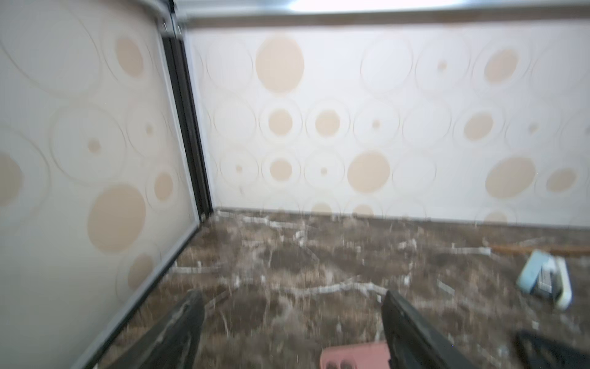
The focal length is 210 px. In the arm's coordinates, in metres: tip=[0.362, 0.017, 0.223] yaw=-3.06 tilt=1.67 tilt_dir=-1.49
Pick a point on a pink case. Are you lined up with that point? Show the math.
Pink case: pixel (367, 355)
Where the gripper would land, going straight down: below the image
Gap right in the image ≈ 0.101 m
Gap up in the image ≈ 0.093 m
Image right, in the arm's axes = (cos(yaw), sin(yaw)) = (cos(-3.06), sin(-3.06)) = (-0.997, -0.082)
Image up, in the arm's axes = (-sin(yaw), cos(yaw)) = (0.082, -0.997)
Move = gap right × image right + gap up × image up = 0.101 × (-0.997, -0.082) + 0.093 × (0.082, -0.997) = (-0.093, -0.101) m
Target = tip + move = (0.362, 0.017) + (-0.093, -0.101) = (0.269, -0.084) m
Length of the move = √((-0.093)² + (-0.101)²) = 0.137 m
Lined up (within 0.02 m)? 0.137 ≥ 0.02, so no
